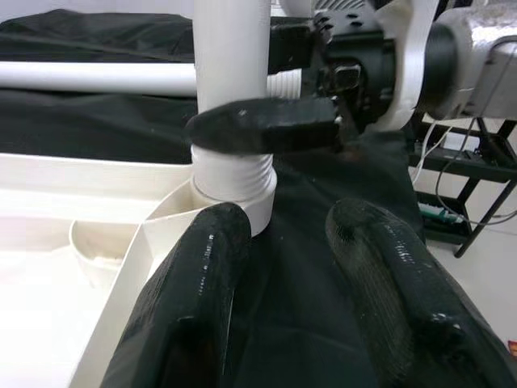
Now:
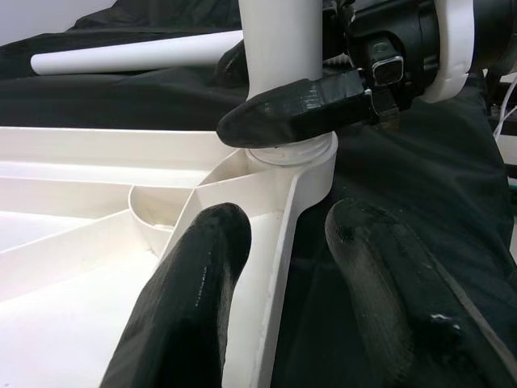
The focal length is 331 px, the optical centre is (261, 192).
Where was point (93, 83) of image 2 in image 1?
[23, 101]
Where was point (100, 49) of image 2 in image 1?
[33, 65]
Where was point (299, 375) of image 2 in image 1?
out of view
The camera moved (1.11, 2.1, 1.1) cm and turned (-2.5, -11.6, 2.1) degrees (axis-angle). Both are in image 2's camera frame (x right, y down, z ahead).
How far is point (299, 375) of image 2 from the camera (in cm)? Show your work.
In image 1: out of view, so can't triangulate
Depth ≈ 13.3 cm
